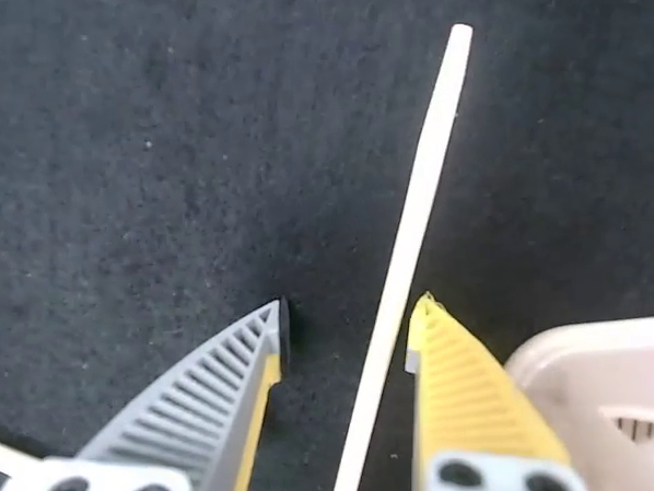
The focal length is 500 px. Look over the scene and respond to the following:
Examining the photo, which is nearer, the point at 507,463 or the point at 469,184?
the point at 507,463

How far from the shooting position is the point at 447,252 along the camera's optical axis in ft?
0.42

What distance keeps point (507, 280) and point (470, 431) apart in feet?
0.18

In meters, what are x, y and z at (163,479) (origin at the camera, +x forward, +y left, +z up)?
(0.073, 0.024, -0.034)

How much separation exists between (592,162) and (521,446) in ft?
0.24

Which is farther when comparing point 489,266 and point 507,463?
point 489,266

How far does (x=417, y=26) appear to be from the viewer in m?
0.12

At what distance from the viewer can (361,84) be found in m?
0.12

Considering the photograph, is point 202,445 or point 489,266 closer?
point 202,445

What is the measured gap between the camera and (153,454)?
8.2cm

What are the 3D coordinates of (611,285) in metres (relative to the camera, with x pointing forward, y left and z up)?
(0.131, -0.074, -0.010)

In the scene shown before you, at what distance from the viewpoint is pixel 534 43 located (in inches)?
4.50

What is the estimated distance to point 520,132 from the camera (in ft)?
0.39

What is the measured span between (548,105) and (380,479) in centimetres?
11.2

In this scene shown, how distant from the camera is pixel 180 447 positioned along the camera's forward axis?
0.08 meters

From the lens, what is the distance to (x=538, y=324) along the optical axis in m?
0.14

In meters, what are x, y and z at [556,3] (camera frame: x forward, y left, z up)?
(0.112, -0.051, 0.054)

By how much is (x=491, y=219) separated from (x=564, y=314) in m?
0.03

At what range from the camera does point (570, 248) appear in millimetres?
128

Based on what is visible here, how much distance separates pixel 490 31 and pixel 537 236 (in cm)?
5.1
